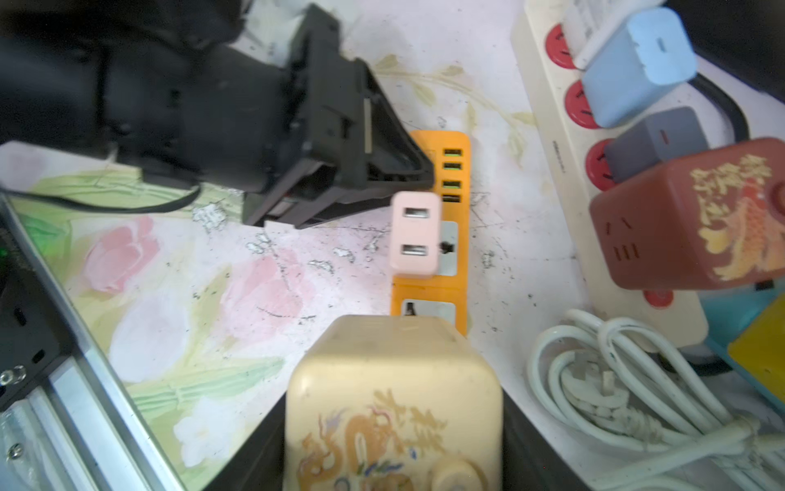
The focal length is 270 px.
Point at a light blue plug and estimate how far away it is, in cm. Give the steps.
Location: (644, 62)
Edge pixels: (614, 34), (658, 100)
Apparent size = √((658 - 614)² + (100 - 34)²) = 79 px
Actual size ≈ 4.4 cm
Depth = focal length · actual size / apparent size = 270 · 4.4 / 79 = 15.0 cm
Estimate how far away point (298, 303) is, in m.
0.21
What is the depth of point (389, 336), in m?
0.09
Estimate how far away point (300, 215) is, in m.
0.15
